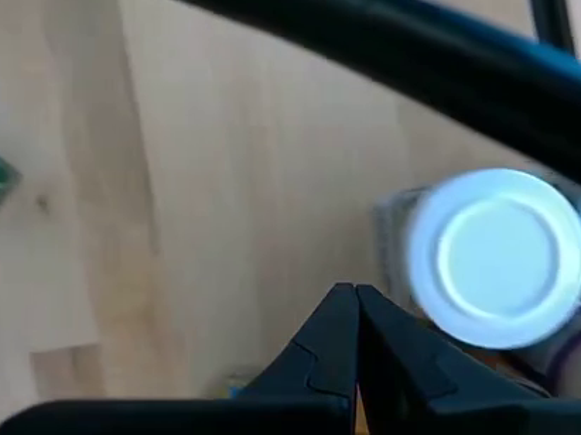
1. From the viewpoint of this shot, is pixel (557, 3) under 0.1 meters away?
No.
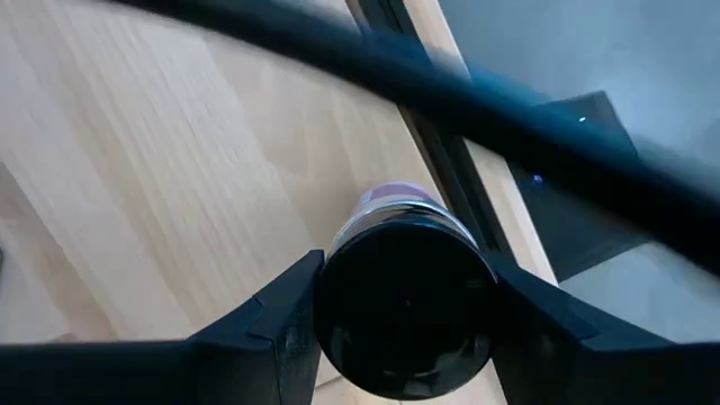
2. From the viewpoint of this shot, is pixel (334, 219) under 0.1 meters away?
No.
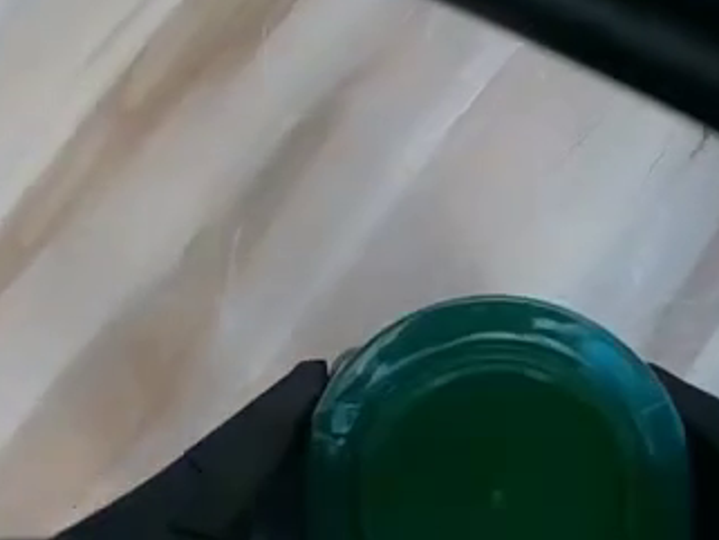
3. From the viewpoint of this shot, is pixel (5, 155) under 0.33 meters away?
Yes.
